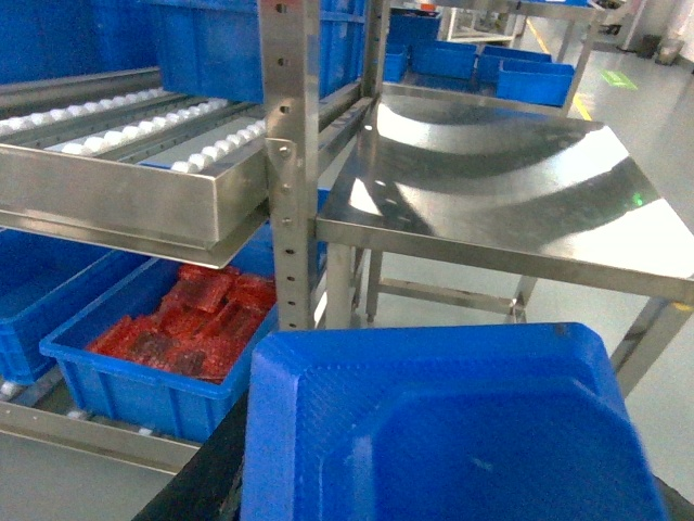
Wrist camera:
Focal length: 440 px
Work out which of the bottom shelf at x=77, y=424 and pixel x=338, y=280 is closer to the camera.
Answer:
Pixel x=338, y=280.
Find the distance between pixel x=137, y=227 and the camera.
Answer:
45.2 centimeters.
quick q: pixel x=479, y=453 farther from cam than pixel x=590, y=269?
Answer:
No.
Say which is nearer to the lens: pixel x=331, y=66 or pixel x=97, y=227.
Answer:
Pixel x=97, y=227.
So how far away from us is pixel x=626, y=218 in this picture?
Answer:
67.7 centimeters.
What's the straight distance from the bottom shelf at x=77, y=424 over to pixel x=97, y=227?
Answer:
51.9 centimeters.
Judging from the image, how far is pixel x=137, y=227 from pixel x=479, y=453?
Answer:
46.5 centimeters.
